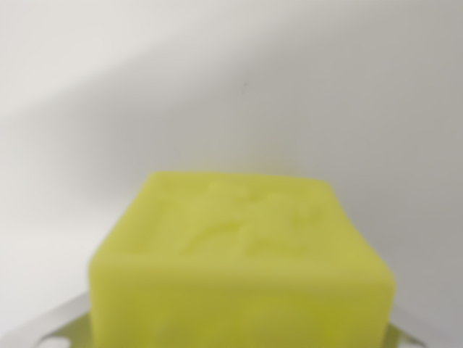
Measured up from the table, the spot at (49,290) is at 0.0 centimetres.
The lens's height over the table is 12.0 centimetres.
